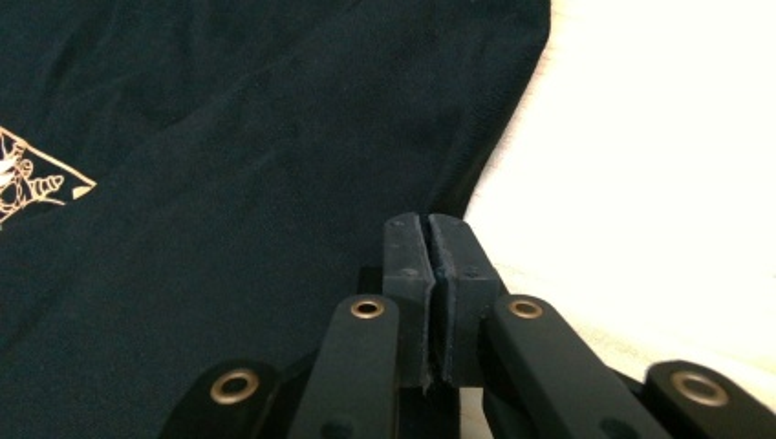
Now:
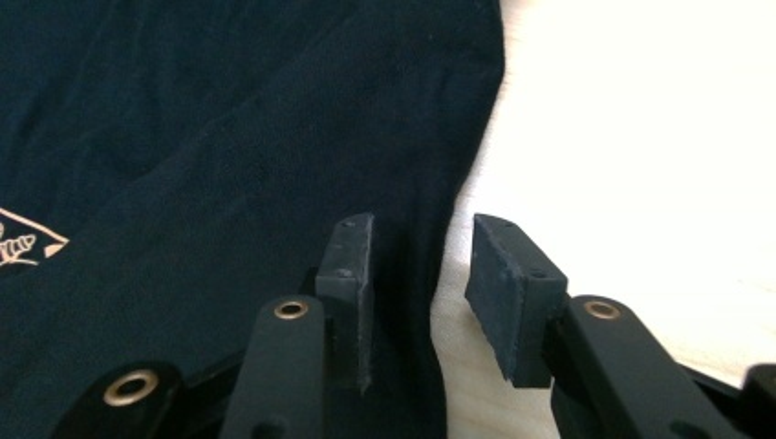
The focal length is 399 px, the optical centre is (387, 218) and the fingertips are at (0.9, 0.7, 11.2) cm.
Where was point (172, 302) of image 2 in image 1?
[193, 252]
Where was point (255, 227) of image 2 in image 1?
[283, 183]
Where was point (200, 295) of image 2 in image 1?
[225, 245]
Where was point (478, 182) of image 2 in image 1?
[502, 154]
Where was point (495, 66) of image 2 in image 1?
[539, 29]
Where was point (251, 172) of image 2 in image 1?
[282, 129]
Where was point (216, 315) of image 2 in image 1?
[236, 268]
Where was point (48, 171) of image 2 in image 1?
[79, 113]
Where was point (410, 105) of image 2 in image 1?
[446, 69]
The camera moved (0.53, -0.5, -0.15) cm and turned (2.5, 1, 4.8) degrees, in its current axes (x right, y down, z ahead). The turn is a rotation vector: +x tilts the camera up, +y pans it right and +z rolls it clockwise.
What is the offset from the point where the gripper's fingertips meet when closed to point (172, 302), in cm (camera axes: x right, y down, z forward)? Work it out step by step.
Same point in image 1: (193, 252)
Lens distortion: small
With the camera's turn undone = (193, 252) rotated by (-2.5, -1, -4.8) degrees = (188, 287)
Disparity in x = 188 − 172 = 16 px
Pixels from centre = 188 − 387 = -199 px
Depth = (focal length × move right − pixels from centre × move ahead) ÷ disparity = (399 × 0.53 − (-199) × (-0.15)) ÷ 16 = (211.47 − 29.85) ÷ 16 = 181.62 ÷ 16 = 11.4 cm
Right of the camera = (x − centre x) × depth ÷ focal length = (172 − 387) × 11.4 ÷ 399 = -6.1 cm
Down from the camera = (y − centre y) × depth ÷ focal length = (302 − 218) × 11.4 ÷ 399 = 2.4 cm
Offset = (right, down, depth) − fingertips = (-6.1, 2.4, 11.4) − (0.9, 0.7, 11.2) = (-7.0, 1.7, 0.2) cm
Would the fingertips close on that exact spot? no
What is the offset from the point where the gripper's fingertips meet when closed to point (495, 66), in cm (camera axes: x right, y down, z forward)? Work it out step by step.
Same point in image 1: (539, 29)
Lens distortion: small, but the parallax is too slight for a reliable depth
Depth ≈ 14.1 cm
Right of the camera = (x − centre x) × depth ÷ focal length = (495 − 387) × 14.1 ÷ 399 = 3.8 cm
Down from the camera = (y − centre y) × depth ÷ focal length = (66 − 218) × 14.1 ÷ 399 = -5.4 cm
Offset = (right, down, depth) − fingertips = (3.8, -5.4, 14.1) − (0.9, 0.7, 11.2) = (2.9, -6.1, 2.9) cm
Would the fingertips close on that exact spot? no
